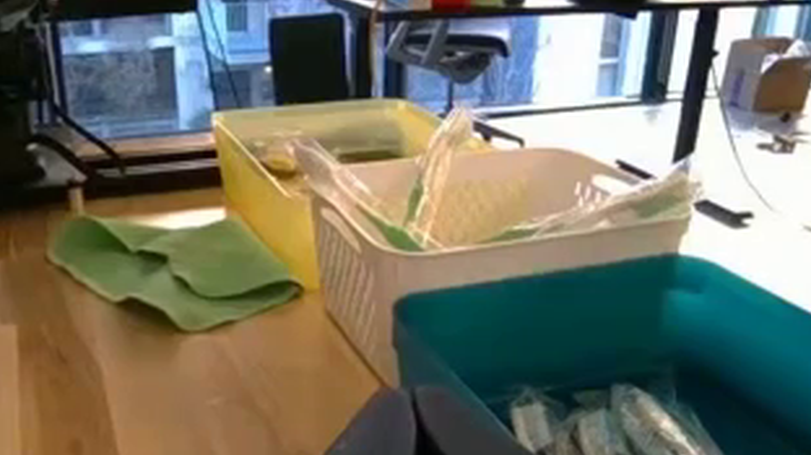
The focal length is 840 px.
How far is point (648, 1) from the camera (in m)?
2.660
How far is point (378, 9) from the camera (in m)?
2.442
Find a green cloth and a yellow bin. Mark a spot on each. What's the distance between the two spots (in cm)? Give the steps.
Green cloth: pixel (206, 274), depth ≈ 57.0 cm
Yellow bin: pixel (263, 196), depth ≈ 61.3 cm
Offset across the image ≈ 6.6 cm
Depth offset = 61.3 - 57.0 = 4.3 cm
Straight-line distance = √(offset across the image² + depth offset²) = √(6.6² + 4.3²) = 7.9 cm
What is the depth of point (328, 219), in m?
0.483
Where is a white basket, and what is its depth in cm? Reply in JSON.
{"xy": [513, 185], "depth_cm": 57.5}
